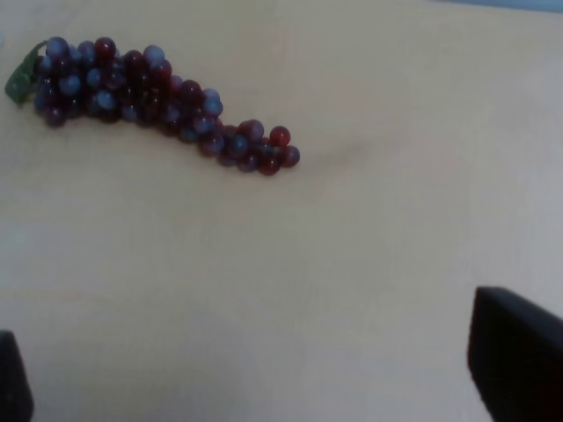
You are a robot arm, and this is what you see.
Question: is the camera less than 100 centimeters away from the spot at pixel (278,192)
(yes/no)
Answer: Yes

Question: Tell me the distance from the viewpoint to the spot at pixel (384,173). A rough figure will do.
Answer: Roughly 46 centimeters

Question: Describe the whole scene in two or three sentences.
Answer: A bunch of dark red and purple grapes with a small green piece at one end lies on a pale, light-coloured surface, toward the upper left. The rest of the surface is mostly bare. Dark, blurry shapes, probably the gripper's fingers, show at the lower left and right edges.

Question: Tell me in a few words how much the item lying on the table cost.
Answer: Can't tell from the photo.

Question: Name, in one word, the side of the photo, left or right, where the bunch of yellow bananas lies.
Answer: Neither; they're grapes, on the left.

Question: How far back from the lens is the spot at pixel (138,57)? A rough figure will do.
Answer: Roughly 48 centimeters

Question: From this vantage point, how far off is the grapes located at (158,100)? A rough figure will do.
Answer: Roughly 48 centimeters

